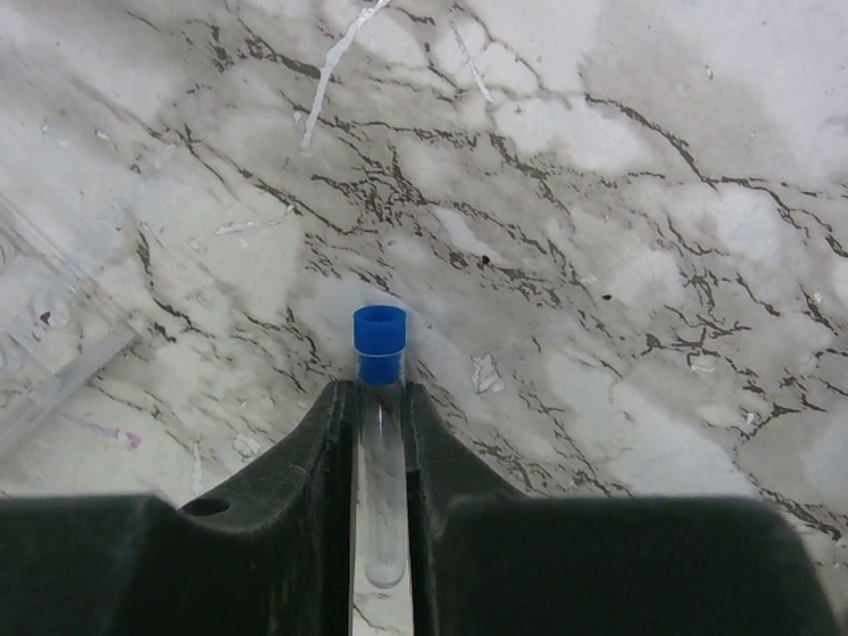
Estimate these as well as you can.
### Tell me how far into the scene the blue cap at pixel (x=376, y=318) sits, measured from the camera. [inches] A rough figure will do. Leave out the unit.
6

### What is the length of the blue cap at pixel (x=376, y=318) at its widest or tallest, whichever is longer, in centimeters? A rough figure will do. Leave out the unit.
2

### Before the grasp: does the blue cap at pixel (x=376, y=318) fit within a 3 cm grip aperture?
yes

